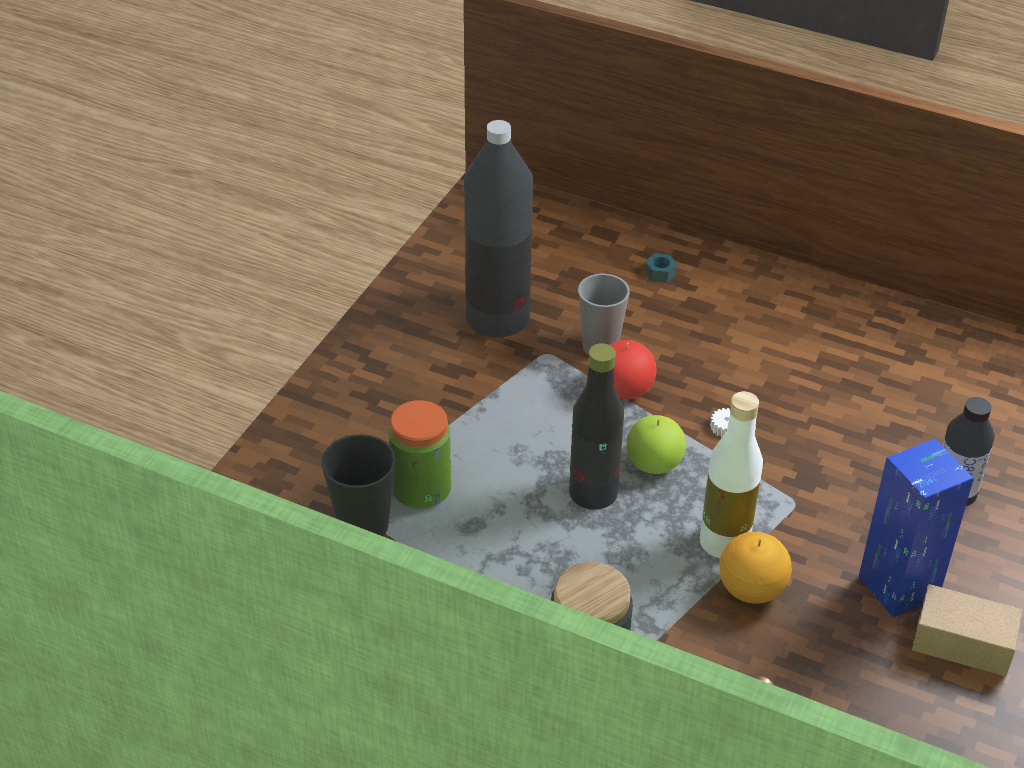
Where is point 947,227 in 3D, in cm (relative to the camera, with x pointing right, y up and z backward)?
(58.2, 20.9, -222.7)

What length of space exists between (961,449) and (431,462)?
2.055 ft

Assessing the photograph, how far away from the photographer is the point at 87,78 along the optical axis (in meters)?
4.392

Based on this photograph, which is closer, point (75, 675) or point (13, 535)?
point (13, 535)

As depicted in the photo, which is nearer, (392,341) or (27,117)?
(392,341)

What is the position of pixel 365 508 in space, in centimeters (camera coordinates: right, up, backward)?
(-16.9, -14.4, -192.4)

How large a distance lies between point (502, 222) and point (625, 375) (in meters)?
0.249

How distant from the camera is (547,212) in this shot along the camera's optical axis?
2.450 m

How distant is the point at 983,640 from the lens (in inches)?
71.78

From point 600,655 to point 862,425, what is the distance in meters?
1.023

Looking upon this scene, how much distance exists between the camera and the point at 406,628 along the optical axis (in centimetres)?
128.7

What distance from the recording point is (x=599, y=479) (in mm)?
1986

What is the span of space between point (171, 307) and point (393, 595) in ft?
8.438

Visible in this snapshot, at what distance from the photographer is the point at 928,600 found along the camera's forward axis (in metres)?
1.863

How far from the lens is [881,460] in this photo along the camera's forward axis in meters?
2.088

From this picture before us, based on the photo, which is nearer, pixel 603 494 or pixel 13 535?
pixel 13 535

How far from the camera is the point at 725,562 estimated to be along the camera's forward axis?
1.892 meters

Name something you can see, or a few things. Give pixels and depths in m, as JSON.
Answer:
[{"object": "cup", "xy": [359, 469], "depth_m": 1.981}]
